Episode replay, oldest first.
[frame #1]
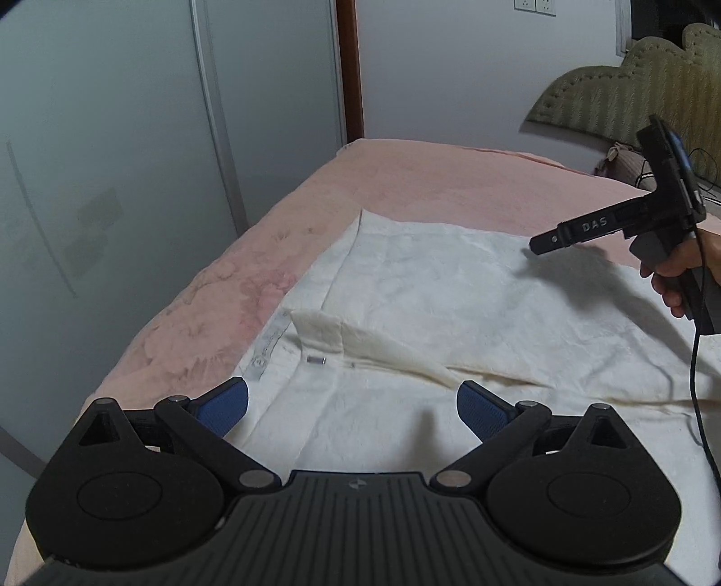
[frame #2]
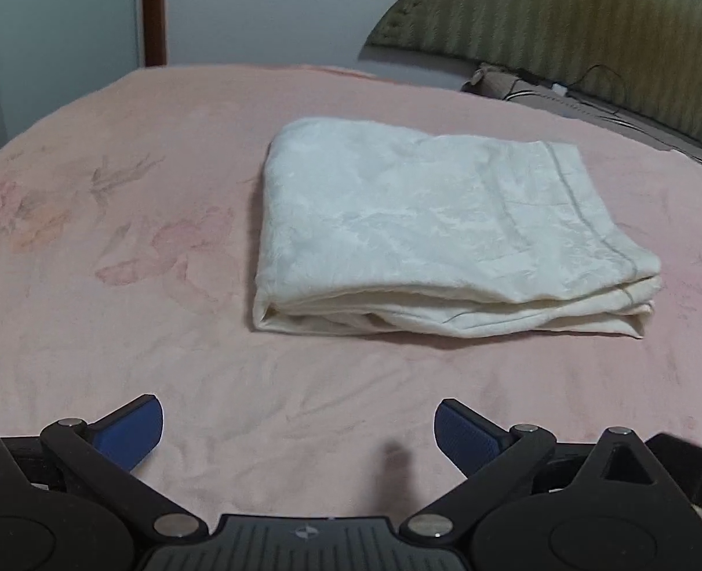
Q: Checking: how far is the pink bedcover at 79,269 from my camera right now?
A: Approx. 229 mm.
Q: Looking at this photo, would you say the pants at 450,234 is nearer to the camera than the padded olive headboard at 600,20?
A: Yes.
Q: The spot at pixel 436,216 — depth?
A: Approx. 286 mm.
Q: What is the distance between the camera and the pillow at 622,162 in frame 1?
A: Approx. 877 mm.
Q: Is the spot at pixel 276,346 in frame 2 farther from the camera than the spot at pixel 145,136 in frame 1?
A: No.
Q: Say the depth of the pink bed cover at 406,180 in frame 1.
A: Approx. 529 mm.
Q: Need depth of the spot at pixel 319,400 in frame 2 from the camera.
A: Approx. 190 mm.
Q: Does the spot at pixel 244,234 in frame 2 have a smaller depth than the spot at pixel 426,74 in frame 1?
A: Yes.
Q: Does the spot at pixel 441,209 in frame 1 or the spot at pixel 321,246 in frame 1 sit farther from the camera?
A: The spot at pixel 441,209 in frame 1.
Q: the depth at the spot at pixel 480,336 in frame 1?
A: Approx. 244 mm.
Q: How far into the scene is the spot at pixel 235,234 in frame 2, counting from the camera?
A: Approx. 278 mm.
